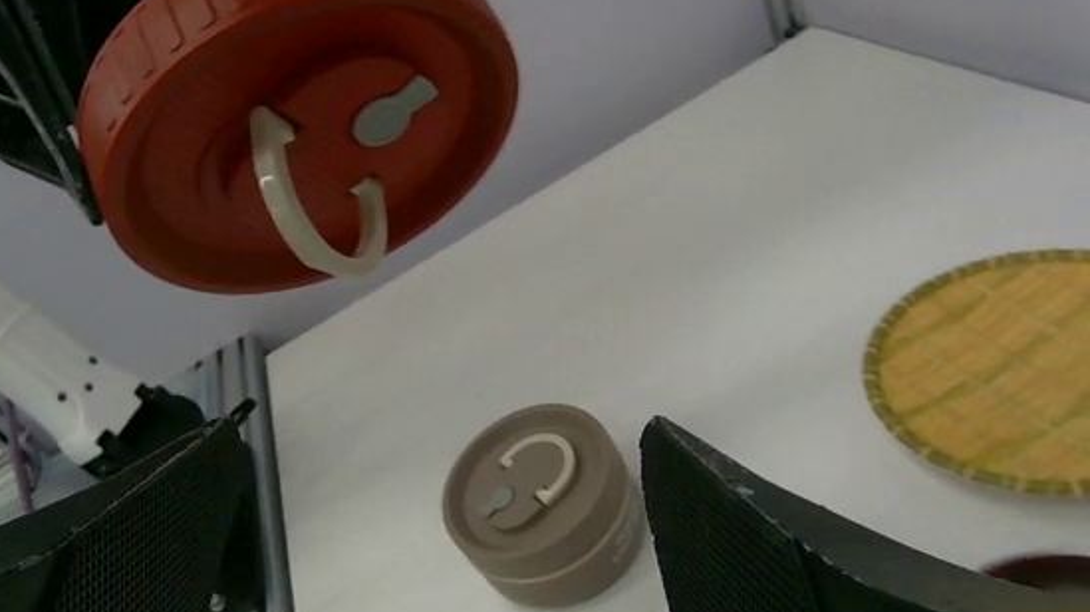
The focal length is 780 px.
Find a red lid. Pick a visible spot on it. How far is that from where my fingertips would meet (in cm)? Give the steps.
Where the fingertips would meet: pixel (434, 436), depth ≈ 14.9 cm
Red lid: pixel (310, 20), depth ≈ 16.8 cm
Forward = object depth - fingertip depth = 16.8 - 14.9 = 1.9 cm
Right of the fingertips ≈ -2.7 cm
Down from the fingertips ≈ -8.7 cm
Total distance = √(forward² + right² + down²) = √(1.9² + (-2.7)² + (-8.7)²) = 9.3 cm
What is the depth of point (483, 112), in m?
0.217
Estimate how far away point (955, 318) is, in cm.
47.6
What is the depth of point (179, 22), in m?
0.156
